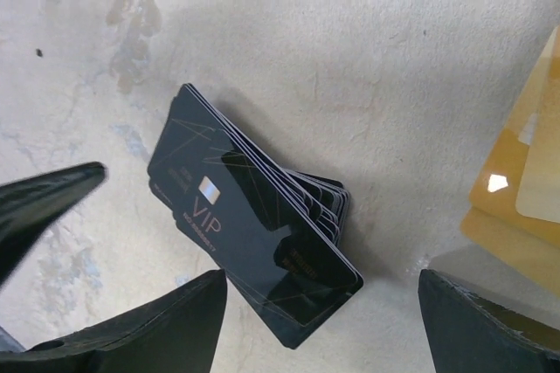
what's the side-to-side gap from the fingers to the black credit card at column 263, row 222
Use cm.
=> left 2.4 cm
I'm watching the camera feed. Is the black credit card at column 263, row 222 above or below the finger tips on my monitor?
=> above
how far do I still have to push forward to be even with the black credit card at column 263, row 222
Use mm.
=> 25 mm
